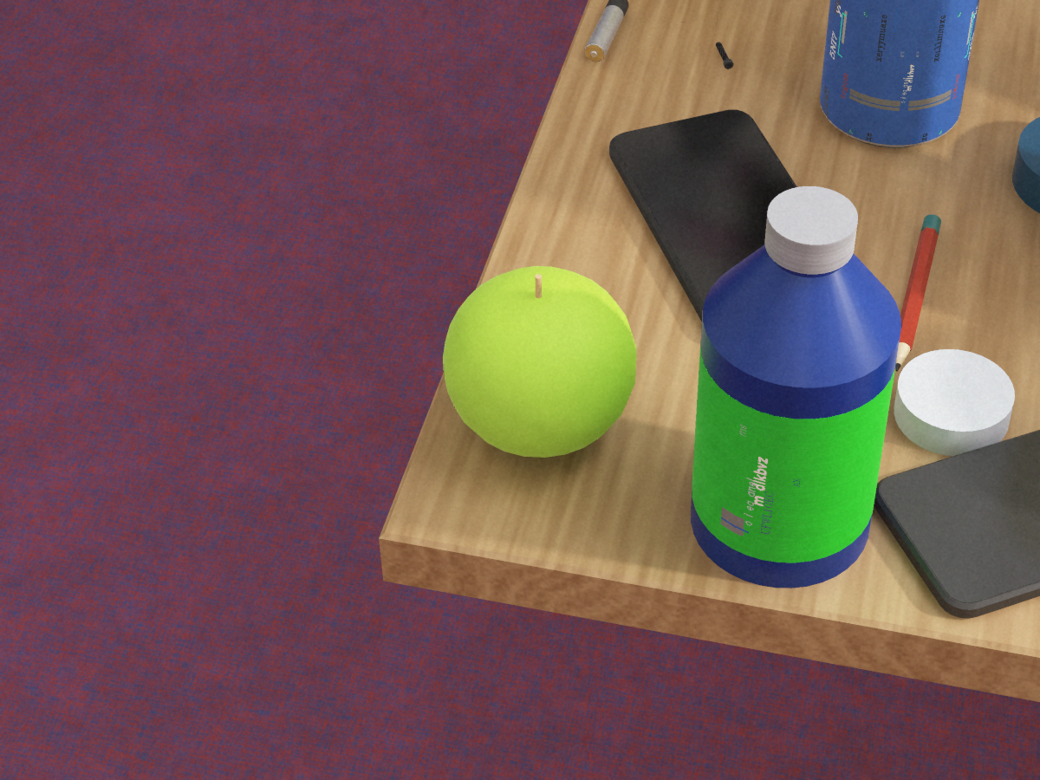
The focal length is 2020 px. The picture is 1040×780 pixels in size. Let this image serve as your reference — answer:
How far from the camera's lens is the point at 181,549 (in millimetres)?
1662

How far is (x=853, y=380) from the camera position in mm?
684

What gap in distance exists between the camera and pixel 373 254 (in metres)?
1.913

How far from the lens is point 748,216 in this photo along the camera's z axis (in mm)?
896

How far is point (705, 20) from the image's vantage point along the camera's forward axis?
3.326 ft

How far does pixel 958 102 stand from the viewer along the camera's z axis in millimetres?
934

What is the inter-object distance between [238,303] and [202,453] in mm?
189

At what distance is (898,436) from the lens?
81.2cm

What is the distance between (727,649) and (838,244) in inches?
37.39

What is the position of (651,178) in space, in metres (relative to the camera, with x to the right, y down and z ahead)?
(0.059, -0.096, 0.915)

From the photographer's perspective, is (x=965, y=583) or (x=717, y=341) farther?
(x=965, y=583)

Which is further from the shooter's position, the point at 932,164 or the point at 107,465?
the point at 107,465

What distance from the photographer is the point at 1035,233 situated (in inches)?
35.27

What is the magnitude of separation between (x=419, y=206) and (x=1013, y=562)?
126.2 cm

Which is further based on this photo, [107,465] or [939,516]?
[107,465]

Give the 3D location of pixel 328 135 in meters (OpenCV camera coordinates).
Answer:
(-0.193, -0.257, 2.041)

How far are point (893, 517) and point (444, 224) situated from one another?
1.208 m
